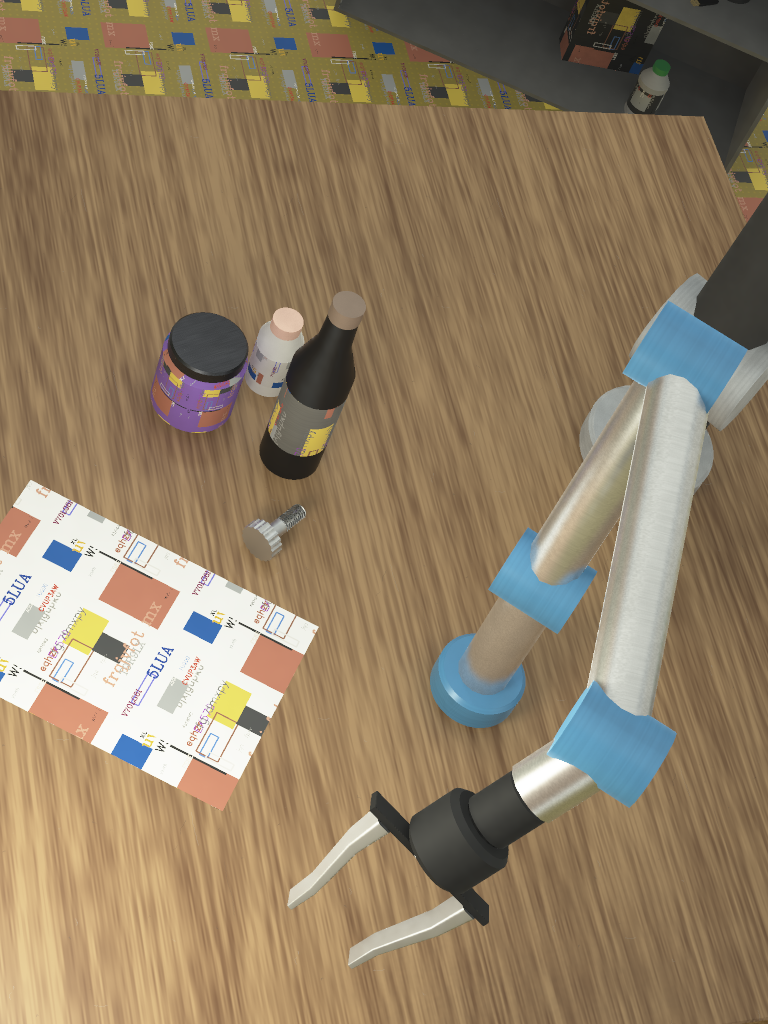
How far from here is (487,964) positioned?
5.219 ft

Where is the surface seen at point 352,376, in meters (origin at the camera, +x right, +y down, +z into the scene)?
(-0.029, -0.123, 1.711)

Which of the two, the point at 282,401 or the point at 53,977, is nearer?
the point at 53,977

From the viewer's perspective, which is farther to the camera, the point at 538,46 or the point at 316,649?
the point at 538,46

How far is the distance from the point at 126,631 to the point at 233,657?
3.85 inches

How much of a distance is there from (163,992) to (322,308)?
2.445ft

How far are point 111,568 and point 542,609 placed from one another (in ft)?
1.331

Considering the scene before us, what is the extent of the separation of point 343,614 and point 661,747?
0.500 meters

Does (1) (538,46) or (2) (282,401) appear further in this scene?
(1) (538,46)

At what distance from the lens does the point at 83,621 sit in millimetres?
1666

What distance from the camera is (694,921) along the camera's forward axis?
65.61 inches

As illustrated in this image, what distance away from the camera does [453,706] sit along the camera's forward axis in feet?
5.560

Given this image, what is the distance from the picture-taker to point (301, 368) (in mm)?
1697

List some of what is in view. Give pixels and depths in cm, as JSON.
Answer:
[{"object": "bottle", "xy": [313, 393], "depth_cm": 170.1}, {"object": "jar", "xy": [199, 372], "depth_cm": 173.4}]

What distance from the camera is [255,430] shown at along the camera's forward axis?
6.011 feet

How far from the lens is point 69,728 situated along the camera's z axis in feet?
5.268

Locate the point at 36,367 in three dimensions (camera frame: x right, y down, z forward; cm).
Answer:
(-33.2, -13.8, 180.3)

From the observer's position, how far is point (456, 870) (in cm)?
134.8
